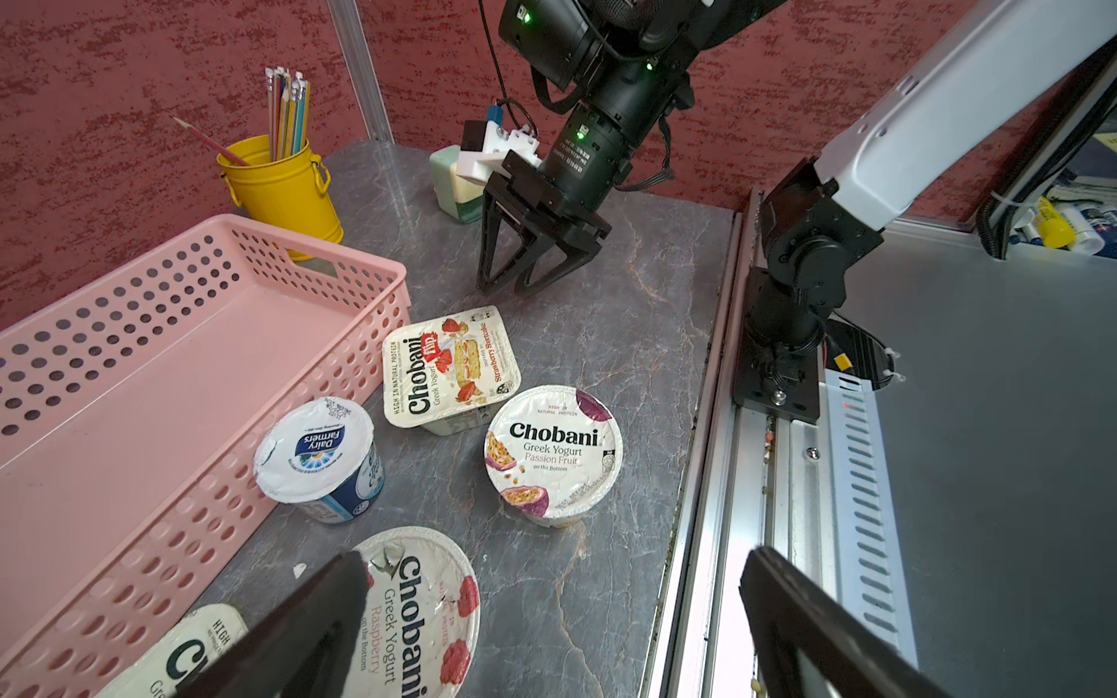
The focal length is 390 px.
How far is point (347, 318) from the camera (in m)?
0.435
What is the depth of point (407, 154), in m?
0.727
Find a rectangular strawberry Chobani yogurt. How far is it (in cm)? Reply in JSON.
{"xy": [451, 371], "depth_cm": 33.7}
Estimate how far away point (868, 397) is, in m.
0.363
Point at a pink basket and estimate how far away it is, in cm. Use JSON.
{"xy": [153, 374], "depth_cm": 38.4}
